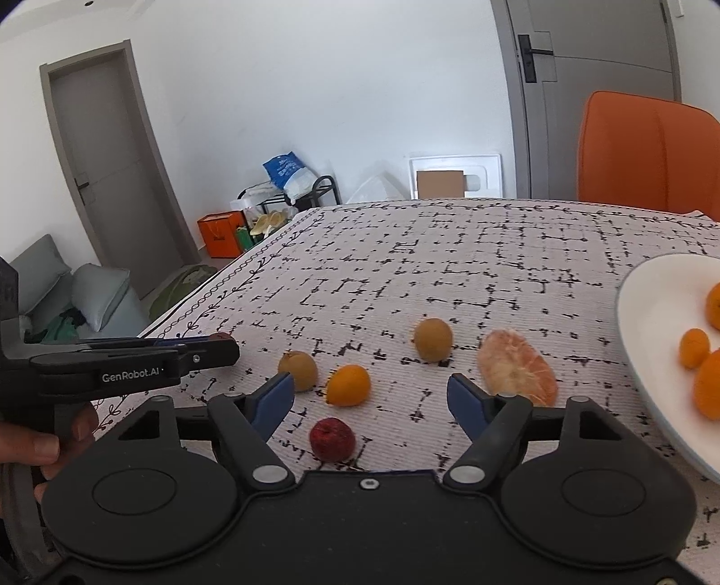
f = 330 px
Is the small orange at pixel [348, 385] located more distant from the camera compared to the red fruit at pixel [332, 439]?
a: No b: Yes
b

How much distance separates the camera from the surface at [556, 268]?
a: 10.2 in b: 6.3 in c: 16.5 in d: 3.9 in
a

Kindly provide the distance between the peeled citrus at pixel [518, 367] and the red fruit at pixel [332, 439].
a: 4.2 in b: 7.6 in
a

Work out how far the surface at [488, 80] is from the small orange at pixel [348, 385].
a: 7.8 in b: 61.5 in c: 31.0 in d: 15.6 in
b

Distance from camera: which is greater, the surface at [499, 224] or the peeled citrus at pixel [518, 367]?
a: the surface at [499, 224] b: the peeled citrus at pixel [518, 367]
a

